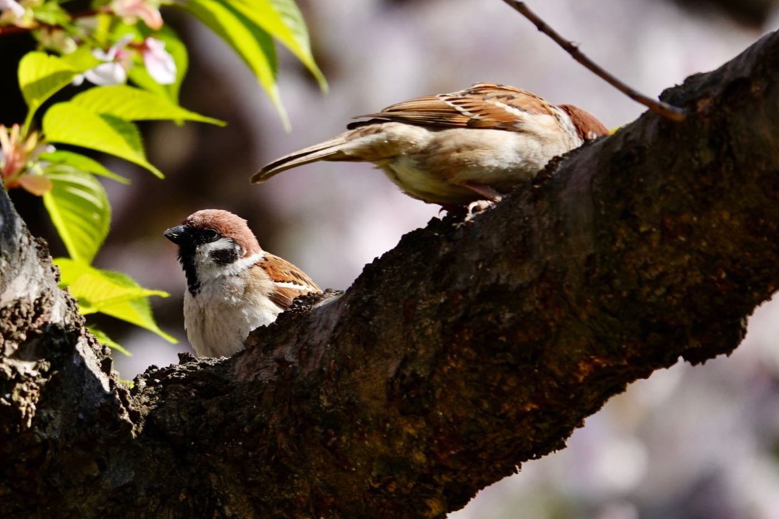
How far off is the perched sparrow at (x=458, y=144) from whoever took this picture? Answer: 580 millimetres
In the real world, how long is the green leaf at (x=135, y=105)? Answer: 48 millimetres
Looking at this photo, what's the depth of the green leaf at (x=135, y=105)? Answer: 516 millimetres
